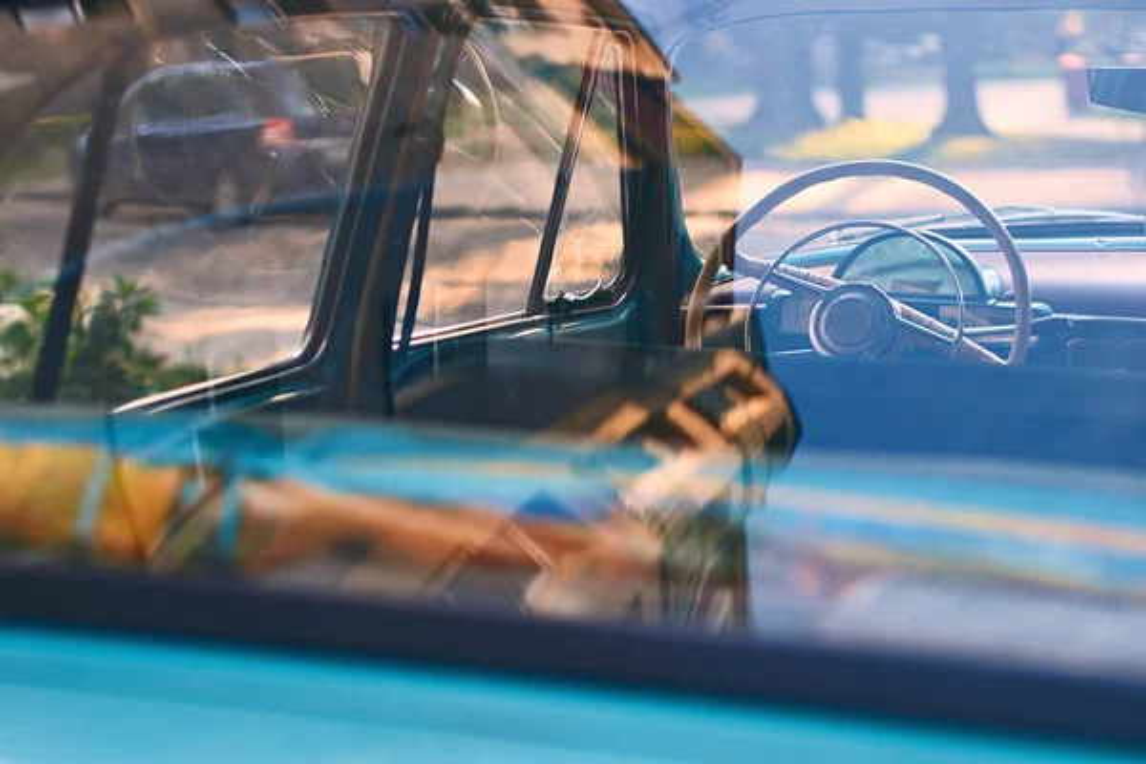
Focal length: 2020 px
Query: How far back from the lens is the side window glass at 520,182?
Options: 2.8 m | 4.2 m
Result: 2.8 m
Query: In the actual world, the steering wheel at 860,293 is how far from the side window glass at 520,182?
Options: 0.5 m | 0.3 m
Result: 0.5 m
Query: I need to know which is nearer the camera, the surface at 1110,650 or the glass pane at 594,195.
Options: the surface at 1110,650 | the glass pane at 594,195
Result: the surface at 1110,650
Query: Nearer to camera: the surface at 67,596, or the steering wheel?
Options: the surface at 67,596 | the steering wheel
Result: the surface at 67,596
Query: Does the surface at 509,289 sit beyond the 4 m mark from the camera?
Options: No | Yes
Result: No
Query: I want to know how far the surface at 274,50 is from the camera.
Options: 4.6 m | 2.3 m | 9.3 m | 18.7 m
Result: 2.3 m
